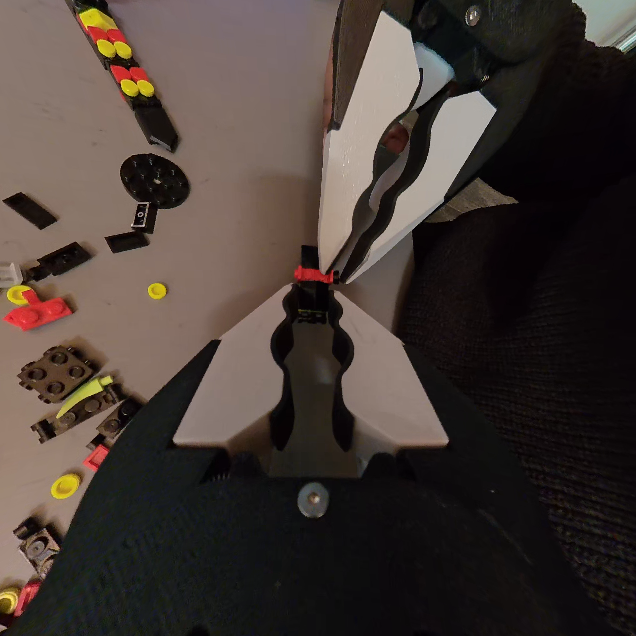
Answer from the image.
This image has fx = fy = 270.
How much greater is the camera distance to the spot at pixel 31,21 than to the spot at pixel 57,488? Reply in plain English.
How much farther the spot at pixel 31,21 is than the spot at pixel 57,488 from the camera: 3.9 centimeters.
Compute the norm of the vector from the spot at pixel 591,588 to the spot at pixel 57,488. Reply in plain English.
distance from the spot at pixel 591,588 to the spot at pixel 57,488 is roughly 21.3 centimeters
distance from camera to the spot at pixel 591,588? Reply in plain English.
By my estimate, the spot at pixel 591,588 is 10.8 centimeters from the camera.
